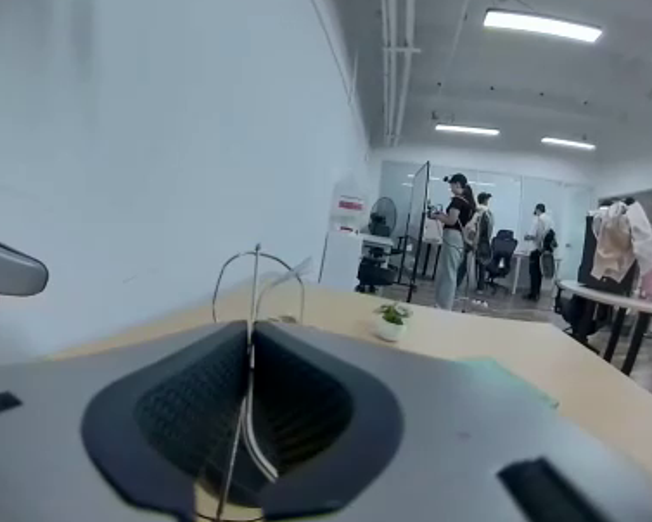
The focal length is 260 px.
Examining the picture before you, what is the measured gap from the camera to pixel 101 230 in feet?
1.092

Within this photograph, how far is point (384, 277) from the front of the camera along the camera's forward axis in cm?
292.5

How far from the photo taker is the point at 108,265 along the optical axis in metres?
0.366

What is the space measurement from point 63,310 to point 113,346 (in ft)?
0.354

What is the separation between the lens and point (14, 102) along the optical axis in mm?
130

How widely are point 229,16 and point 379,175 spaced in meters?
4.656

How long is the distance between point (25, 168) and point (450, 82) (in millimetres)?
5418

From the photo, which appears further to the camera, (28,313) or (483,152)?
(483,152)

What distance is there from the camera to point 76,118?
22.5 centimetres

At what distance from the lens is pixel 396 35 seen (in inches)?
80.41

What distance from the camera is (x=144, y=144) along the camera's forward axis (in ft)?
1.209

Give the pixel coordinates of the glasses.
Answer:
(255,291)

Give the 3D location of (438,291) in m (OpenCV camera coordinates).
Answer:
(1.345, 0.391, 3.264)

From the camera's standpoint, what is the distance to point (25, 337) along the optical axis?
0.236m

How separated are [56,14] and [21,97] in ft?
0.458

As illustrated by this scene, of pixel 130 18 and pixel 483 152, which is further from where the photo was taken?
pixel 483 152

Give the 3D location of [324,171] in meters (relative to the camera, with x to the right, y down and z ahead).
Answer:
(0.006, -0.621, 1.794)

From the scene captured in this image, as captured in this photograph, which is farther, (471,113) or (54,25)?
(471,113)
